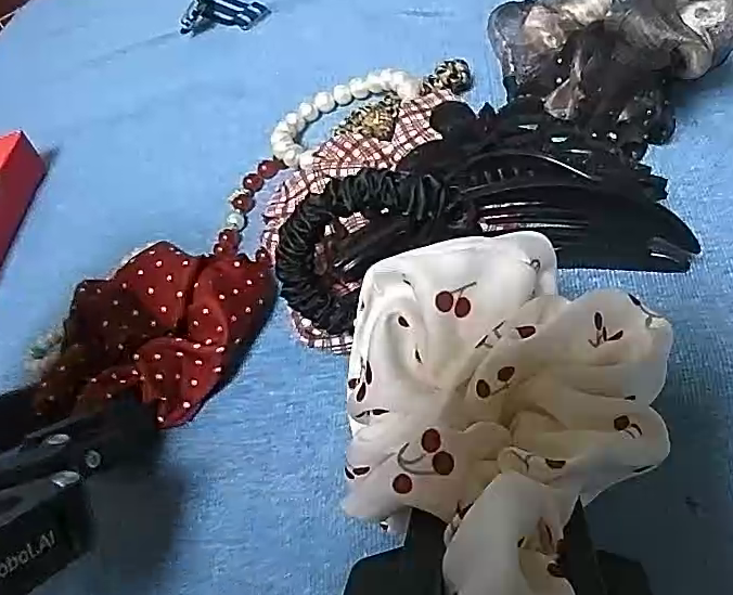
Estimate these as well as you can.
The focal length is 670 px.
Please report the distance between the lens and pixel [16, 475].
15.4 cm

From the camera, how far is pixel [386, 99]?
29.4 cm

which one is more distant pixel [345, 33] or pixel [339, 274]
pixel [345, 33]

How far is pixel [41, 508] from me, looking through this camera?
13.6 cm

